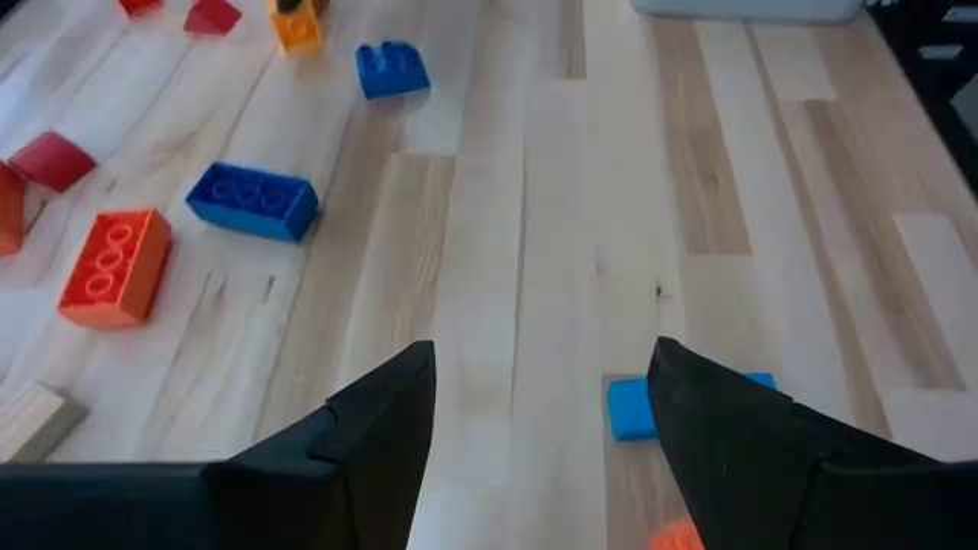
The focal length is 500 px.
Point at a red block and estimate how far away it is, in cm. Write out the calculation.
Location: (52, 162)
Edges: (34, 181), (70, 144)
Size in the image = √((70 − 34)² + (181 − 144)²) = 52 px
True size ≈ 3.0 cm
Distance from the camera = focal length × true size ÷ size in the image = 500 × 3.0 ÷ 52 = 28.8 cm
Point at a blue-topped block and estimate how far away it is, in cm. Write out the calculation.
Location: (252, 200)
Edges: (191, 189), (313, 213)
Size in the image = √((313 − 191)² + (213 − 189)²) = 124 px
True size ≈ 7.0 cm
Distance from the camera = focal length × true size ÷ size in the image = 500 × 7.0 ÷ 124 = 28.2 cm
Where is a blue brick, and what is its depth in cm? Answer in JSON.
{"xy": [630, 407], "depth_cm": 22.2}
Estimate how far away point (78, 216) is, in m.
0.303
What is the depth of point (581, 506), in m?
0.213
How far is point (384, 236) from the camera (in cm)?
29.1
